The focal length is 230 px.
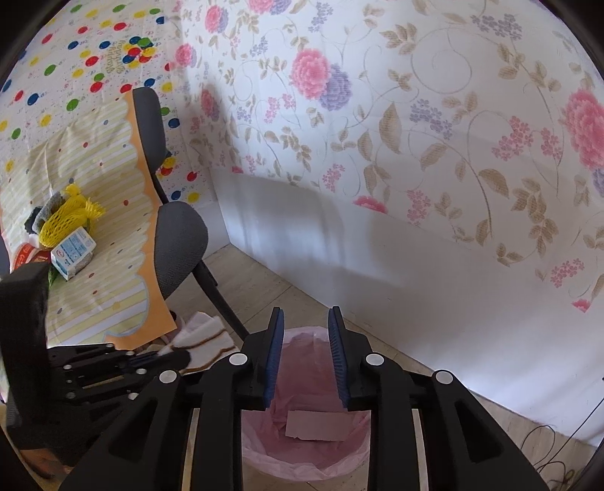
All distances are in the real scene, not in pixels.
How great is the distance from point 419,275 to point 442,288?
0.06 meters

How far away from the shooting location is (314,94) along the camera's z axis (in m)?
0.38

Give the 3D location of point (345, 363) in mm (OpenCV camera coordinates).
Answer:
(15, 39, 79)

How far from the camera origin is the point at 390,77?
263 millimetres

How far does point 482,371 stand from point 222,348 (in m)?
0.61

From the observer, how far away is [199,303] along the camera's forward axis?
2.803 ft

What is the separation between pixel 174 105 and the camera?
0.66 m

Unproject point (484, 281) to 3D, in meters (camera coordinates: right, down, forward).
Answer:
(0.324, 0.043, 0.325)

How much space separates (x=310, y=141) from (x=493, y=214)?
1.256ft

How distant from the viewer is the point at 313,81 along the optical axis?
1.167 ft

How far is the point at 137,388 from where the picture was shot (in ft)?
0.35

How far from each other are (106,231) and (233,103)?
50.4cm

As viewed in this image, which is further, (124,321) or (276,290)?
(276,290)

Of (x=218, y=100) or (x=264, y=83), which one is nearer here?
(x=264, y=83)

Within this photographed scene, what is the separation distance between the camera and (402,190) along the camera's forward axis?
0.37 m

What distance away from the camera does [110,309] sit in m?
0.23

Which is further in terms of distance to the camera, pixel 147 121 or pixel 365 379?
pixel 147 121

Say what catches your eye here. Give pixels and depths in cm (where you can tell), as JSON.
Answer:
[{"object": "table", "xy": [125, 242], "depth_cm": 36.8}, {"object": "yellow mesh net", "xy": [70, 221]}, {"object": "grey chair", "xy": [181, 242], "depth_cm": 31.6}, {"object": "bin", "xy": [261, 450]}]
